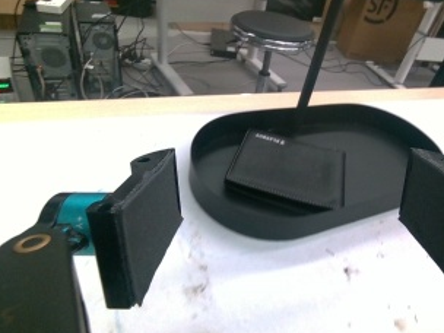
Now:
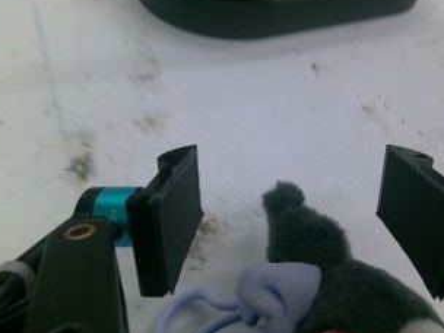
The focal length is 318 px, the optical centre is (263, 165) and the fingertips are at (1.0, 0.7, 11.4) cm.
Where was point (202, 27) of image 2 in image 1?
[247, 229]
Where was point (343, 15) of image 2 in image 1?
[370, 211]
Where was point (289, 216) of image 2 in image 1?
out of view
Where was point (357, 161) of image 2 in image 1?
out of view
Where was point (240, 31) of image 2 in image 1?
[280, 234]
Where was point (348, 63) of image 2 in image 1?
[377, 265]
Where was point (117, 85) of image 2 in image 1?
[172, 299]
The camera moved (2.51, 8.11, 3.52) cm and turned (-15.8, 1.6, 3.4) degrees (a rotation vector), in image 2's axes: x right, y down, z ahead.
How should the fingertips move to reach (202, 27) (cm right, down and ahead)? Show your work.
Match in image 1: (247, 229)
Lens distortion: small
Corrected for the turn = (247, 229) rotated by (15.8, -1.6, -3.4) degrees = (240, 142)
Shift in y = 142 − 27 = 115 px
Pixels from centre = 142 − 165 = -23 px
Depth = (focal length × move down − pixels from centre × move ahead) ÷ shift = (318 × 8.11 − (-23) × 3.52) ÷ 115 = (2578.98 − (-80.96)) ÷ 115 = 2659.94 ÷ 115 = 23.1 cm
Right of the camera = (x − centre x) × depth ÷ focal length = (202 − 263) × 23.1 ÷ 318 = -4.4 cm
Down from the camera = (y − centre y) × depth ÷ focal length = (27 − 165) × 23.1 ÷ 318 = -10.0 cm
From the fingertips = (right, down, depth) − fingertips = (-4.4, -10.0, 23.1) − (1.0, 0.7, 11.4) = (-5.4, -10.7, 11.7) cm
If I closed now, would that point be between the fingertips? no
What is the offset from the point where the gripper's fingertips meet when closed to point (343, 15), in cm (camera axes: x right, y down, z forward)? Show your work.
Match in image 1: (370, 211)
Lens distortion: small
Corrected for the turn = (370, 211) rotated by (15.8, -1.6, -3.4) degrees = (360, 117)
Shift in y = 117 − 15 = 102 px
Pixels from centre = 117 − 165 = -48 px
Depth = (focal length × move down − pixels from centre × move ahead) ÷ shift = (318 × 8.11 − (-48) × 3.52) ÷ 102 = (2578.98 − (-168.96)) ÷ 102 = 2747.94 ÷ 102 = 26.9 cm
Right of the camera = (x − centre x) × depth ÷ focal length = (343 − 263) × 26.9 ÷ 318 = 6.8 cm
Down from the camera = (y − centre y) × depth ÷ focal length = (15 − 165) × 26.9 ÷ 318 = -12.7 cm
From the fingertips = (right, down, depth) − fingertips = (6.8, -12.7, 26.9) − (1.0, 0.7, 11.4) = (5.8, -13.4, 15.5) cm
If I closed now, would that point be between the fingertips? no
